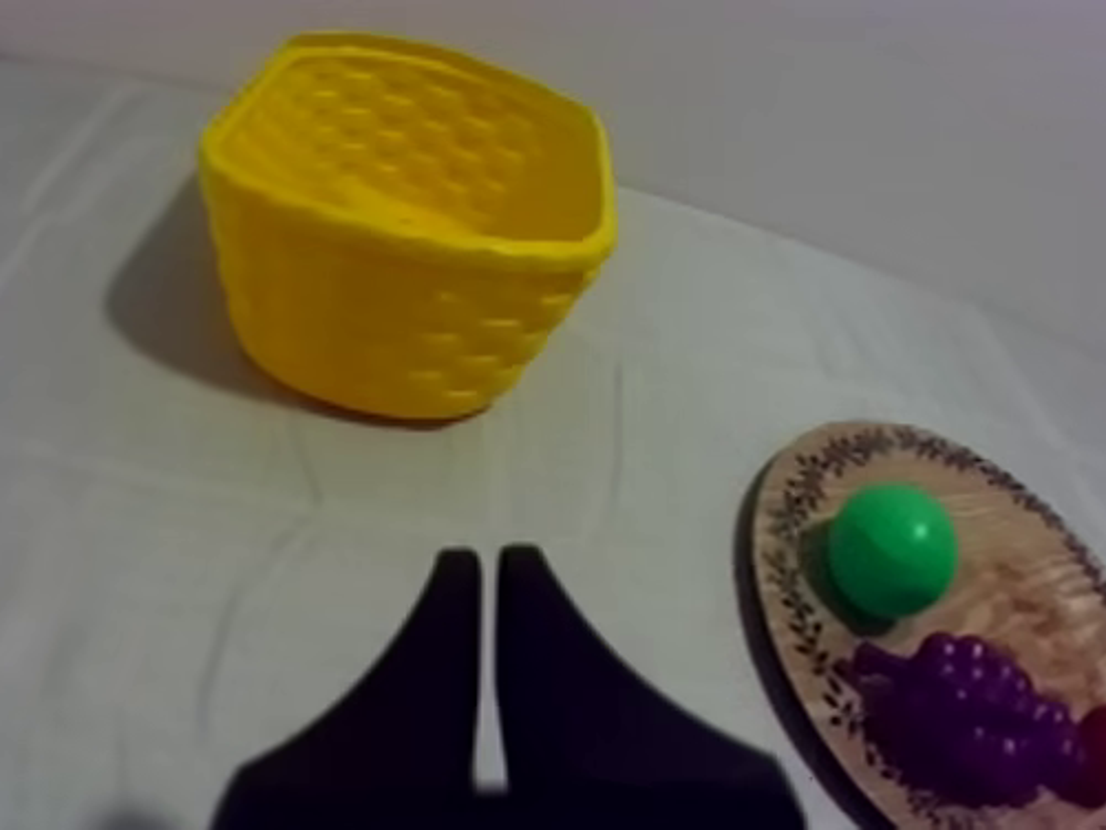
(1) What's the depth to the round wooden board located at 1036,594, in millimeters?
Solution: 435 millimeters
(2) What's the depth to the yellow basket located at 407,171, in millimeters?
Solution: 543 millimeters
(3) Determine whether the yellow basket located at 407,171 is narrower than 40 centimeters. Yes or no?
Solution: yes
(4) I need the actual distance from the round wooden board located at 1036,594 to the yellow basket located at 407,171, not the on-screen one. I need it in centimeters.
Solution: 48.7 centimeters
